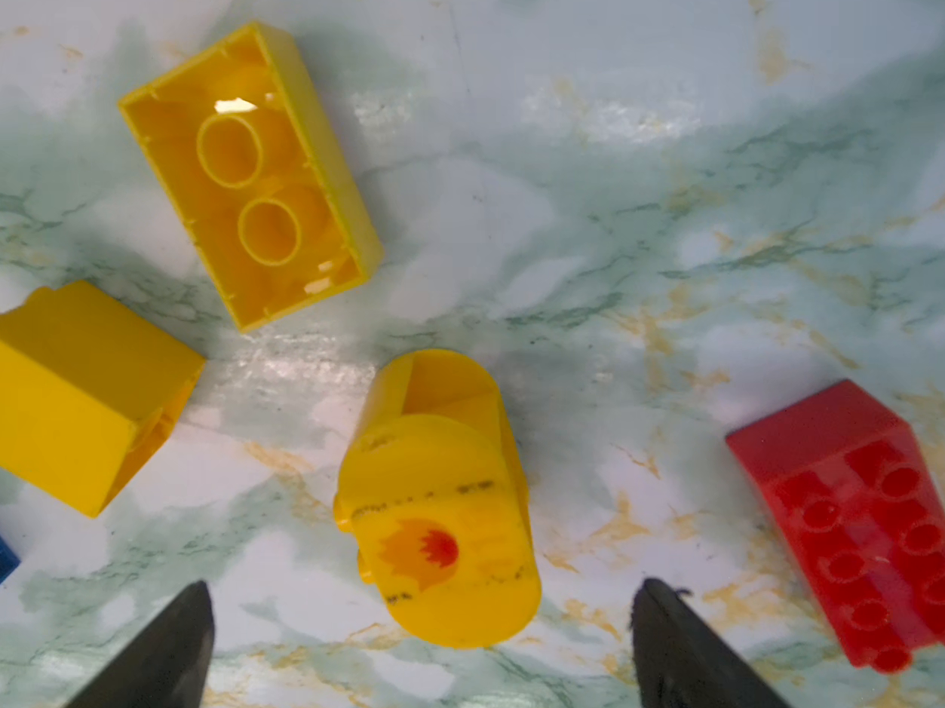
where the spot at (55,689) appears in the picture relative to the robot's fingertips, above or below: below
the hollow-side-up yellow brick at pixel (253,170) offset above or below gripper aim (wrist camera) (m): up by 0.068
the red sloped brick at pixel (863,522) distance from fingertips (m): 0.108
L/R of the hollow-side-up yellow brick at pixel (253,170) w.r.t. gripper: left
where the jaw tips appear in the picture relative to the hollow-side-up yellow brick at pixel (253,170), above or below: below
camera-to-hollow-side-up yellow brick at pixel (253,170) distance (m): 0.101
